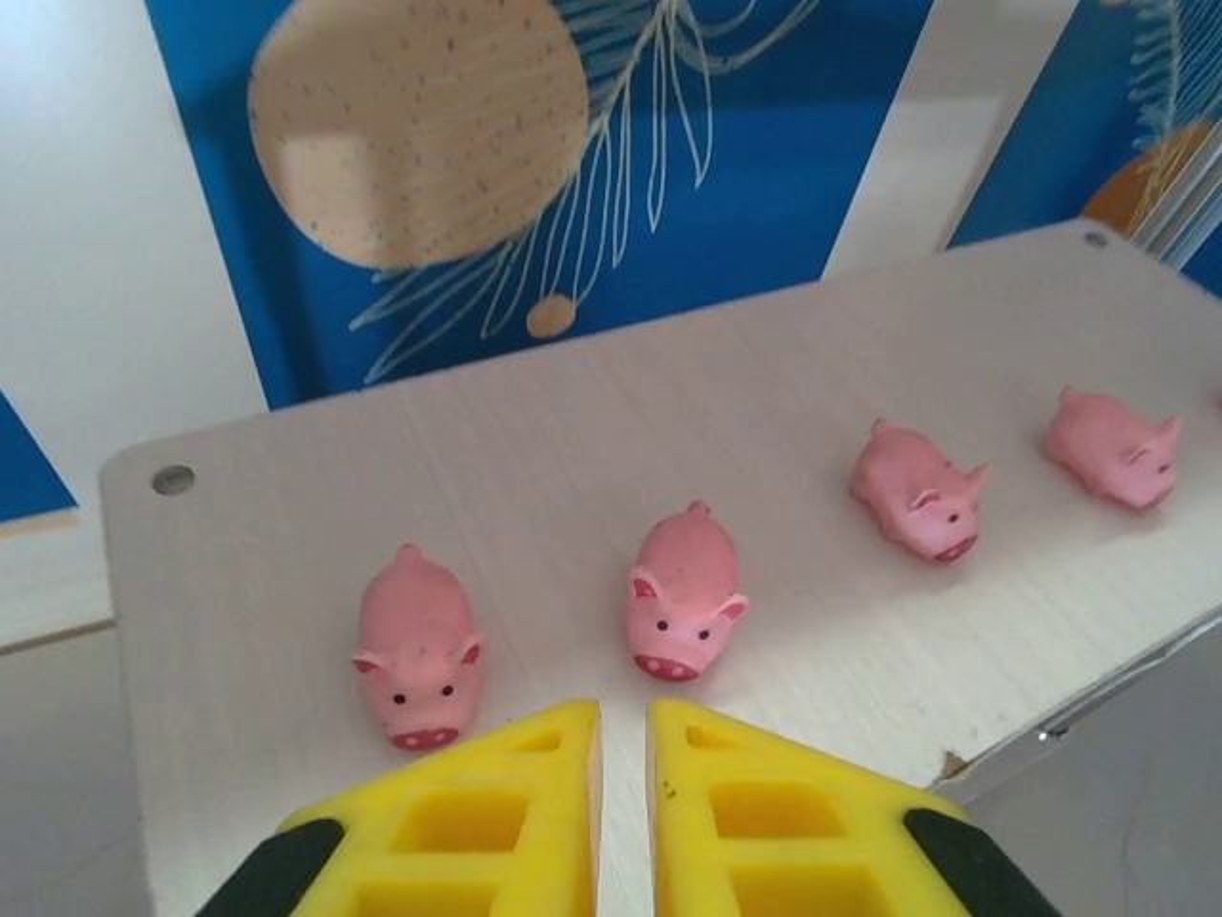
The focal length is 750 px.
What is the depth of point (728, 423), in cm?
28.2
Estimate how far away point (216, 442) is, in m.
0.246
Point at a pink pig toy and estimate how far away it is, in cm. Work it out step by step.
Position in the image: (417, 660)
Endpoints: (357, 669), (472, 628)
Apparent span = √((472 − 357)² + (669 − 628)²) = 122 px
Real span ≈ 2.9 cm
Depth = focal length × real span / apparent span = 750 × 2.9 / 122 = 17.8 cm
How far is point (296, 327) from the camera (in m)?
0.440
